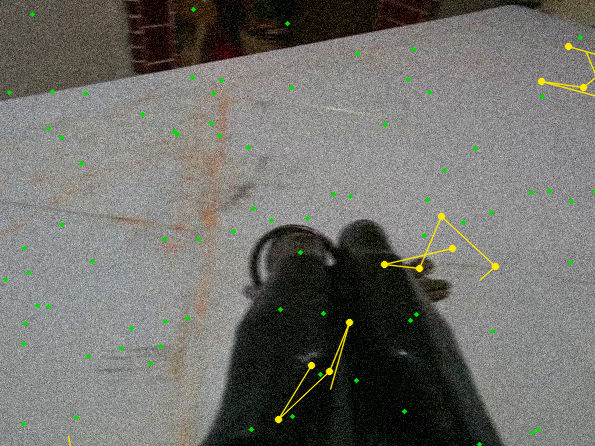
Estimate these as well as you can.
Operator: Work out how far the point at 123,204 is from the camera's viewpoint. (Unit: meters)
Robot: 0.134 metres.
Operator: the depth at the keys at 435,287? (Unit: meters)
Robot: 0.121 metres.
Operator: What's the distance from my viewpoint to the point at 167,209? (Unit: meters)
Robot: 0.135 metres.
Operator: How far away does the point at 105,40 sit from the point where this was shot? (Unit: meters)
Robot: 0.518 metres.
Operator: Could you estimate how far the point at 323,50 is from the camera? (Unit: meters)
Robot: 0.295 metres.
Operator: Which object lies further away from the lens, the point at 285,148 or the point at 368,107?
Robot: The point at 368,107.
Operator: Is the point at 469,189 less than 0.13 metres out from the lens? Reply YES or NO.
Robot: NO.
